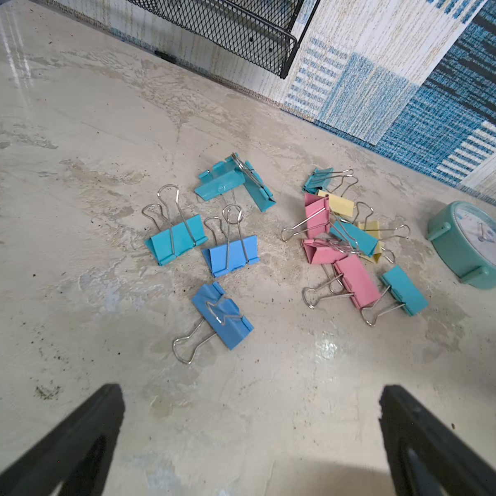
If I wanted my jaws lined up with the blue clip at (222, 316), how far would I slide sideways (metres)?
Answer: Left: 0.026 metres.
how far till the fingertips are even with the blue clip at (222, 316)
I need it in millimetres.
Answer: 112 millimetres.
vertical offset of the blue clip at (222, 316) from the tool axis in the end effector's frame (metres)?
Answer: Down: 0.064 metres.
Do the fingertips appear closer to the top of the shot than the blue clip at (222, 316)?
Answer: No.
